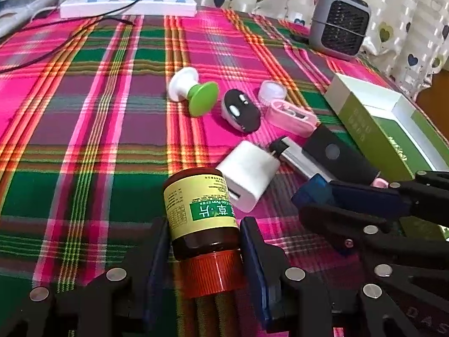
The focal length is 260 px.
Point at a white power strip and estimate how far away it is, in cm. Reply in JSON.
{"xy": [91, 5], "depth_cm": 37.5}
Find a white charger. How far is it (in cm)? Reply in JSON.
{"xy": [249, 168], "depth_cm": 16.3}
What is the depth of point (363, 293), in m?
0.06
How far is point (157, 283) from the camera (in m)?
0.08
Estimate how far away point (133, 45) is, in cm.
30.7
